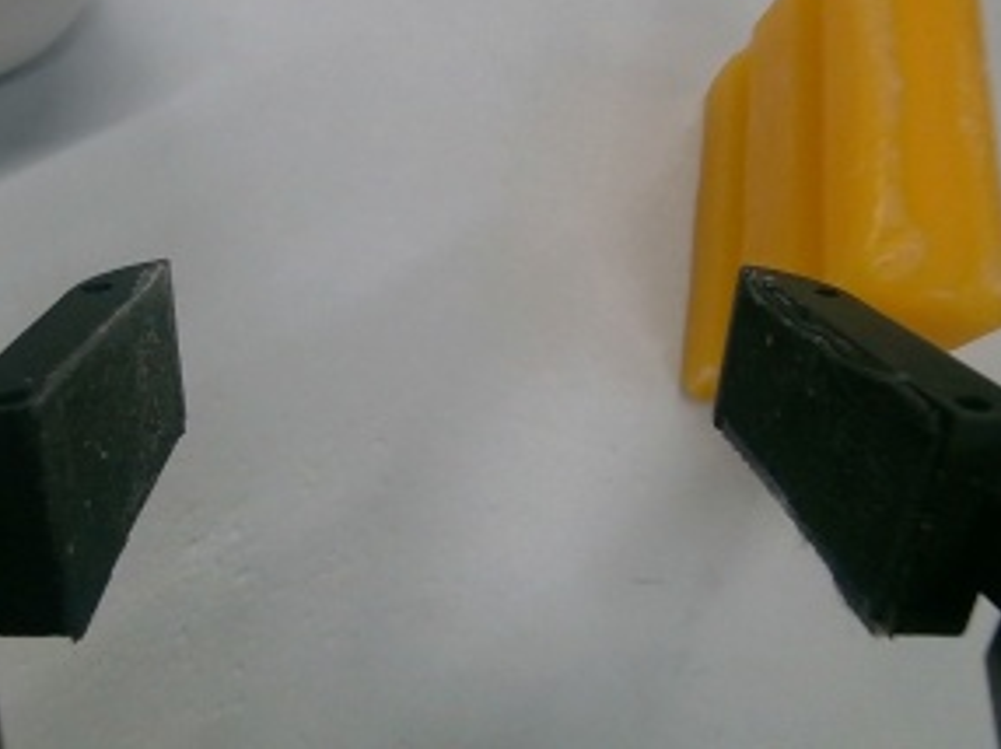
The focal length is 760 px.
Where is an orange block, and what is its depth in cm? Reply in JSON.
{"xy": [852, 194], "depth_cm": 14.3}
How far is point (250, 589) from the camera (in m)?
0.158
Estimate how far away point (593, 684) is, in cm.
16.0
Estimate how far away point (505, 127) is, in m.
0.217
